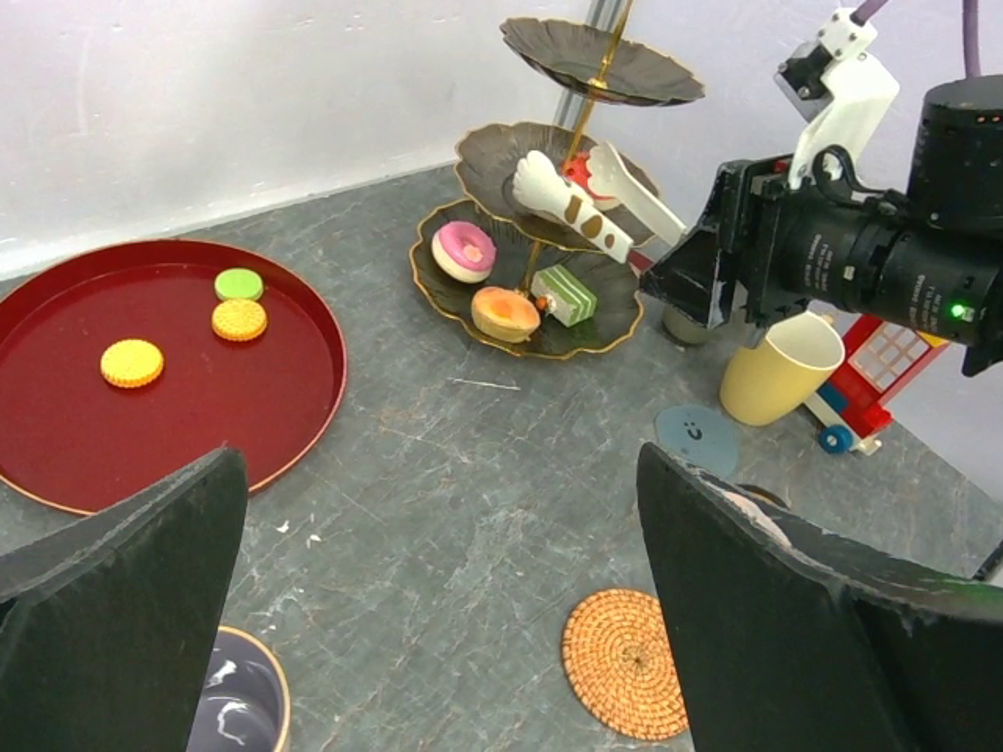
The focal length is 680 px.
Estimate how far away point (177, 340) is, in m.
0.604
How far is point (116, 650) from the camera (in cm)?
9.0
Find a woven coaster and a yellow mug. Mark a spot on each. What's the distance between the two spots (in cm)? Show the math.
Woven coaster: pixel (615, 638), depth ≈ 49.8 cm
Yellow mug: pixel (776, 372), depth ≈ 60.8 cm
Gap in the image plane ≈ 26.2 cm
Depth gap = 60.8 − 49.8 = 11.0 cm
Straight-line distance = √(gap in the image plane² + depth gap²) = √(26.2² + 11.0²) = 28.4 cm
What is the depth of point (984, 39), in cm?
58.3
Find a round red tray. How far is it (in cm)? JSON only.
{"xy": [79, 439], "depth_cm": 52.5}
